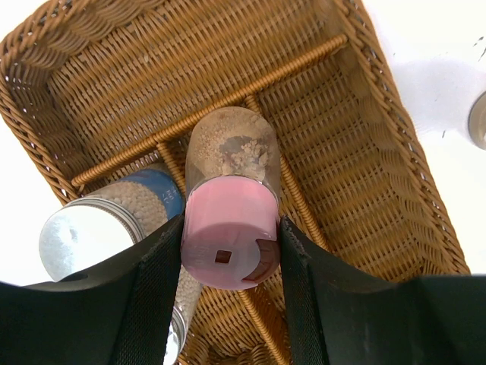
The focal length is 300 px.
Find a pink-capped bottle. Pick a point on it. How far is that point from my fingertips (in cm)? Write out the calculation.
Where the fingertips would meet: at (230, 218), depth ≈ 14.9 cm
Pink-capped bottle: at (230, 251), depth ≈ 12.4 cm
Forward = object depth − fingertip depth = 12.4 − 14.9 = -2.5 cm
Right of the fingertips ≈ 0.1 cm
Down from the fingertips ≈ 1.1 cm
Total distance = √(forward² + right² + down²) = √((-2.5)² + 0.1² + 1.1²) = 2.7 cm
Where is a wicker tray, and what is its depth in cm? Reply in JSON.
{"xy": [108, 81], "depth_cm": 28.7}
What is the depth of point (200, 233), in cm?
12.0
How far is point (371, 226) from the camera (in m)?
0.308
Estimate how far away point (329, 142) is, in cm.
29.2
